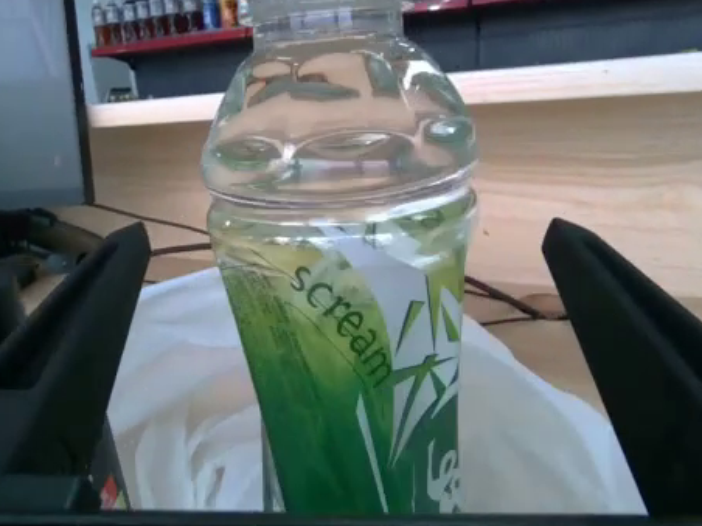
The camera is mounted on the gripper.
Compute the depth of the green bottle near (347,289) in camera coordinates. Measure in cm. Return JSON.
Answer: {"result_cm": 11}
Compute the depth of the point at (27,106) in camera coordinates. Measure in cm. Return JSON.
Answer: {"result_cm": 39}
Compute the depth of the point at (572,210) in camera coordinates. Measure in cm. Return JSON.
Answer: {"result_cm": 42}
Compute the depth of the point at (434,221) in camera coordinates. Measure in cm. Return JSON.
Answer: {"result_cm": 12}
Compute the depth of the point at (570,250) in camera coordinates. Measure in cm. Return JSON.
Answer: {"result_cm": 11}
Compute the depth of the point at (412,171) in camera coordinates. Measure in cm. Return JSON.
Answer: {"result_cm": 11}
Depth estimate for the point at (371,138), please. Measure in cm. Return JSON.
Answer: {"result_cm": 11}
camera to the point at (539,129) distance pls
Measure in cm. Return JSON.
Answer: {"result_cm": 40}
